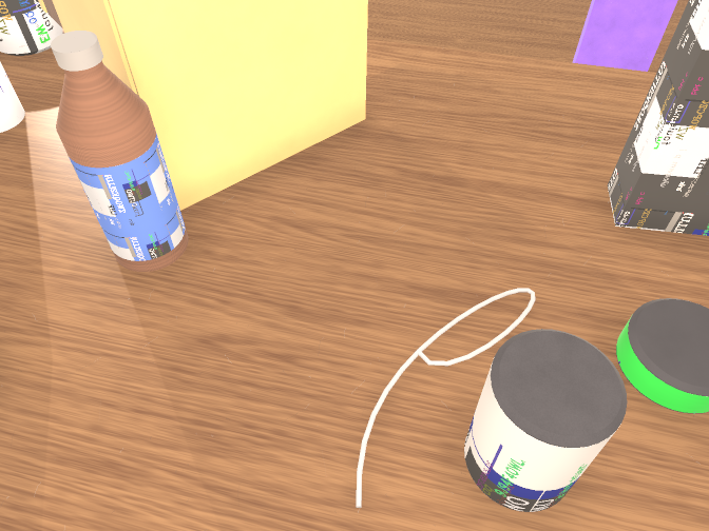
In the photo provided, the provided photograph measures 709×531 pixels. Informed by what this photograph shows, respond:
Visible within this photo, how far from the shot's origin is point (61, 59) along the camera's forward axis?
0.383 m

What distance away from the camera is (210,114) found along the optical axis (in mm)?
524

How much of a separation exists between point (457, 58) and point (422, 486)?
55.5 cm

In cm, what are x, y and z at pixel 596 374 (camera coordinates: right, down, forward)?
(13.5, 6.1, 32.8)

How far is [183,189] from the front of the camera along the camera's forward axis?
1.823 feet

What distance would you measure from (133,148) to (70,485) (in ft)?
0.789

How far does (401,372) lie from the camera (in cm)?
45.0

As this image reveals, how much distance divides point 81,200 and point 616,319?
1.670 feet

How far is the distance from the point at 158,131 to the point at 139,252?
0.346 ft

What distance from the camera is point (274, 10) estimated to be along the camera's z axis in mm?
503

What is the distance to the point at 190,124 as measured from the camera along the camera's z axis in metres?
0.517

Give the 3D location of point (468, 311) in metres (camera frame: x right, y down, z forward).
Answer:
(0.095, 0.038, 0.488)

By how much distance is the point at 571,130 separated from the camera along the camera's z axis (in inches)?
25.82

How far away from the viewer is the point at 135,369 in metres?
0.454

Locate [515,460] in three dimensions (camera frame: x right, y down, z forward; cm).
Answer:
(9.2, 11.2, 33.6)

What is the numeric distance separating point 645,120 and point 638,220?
92mm

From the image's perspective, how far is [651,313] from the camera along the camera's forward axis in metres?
0.449
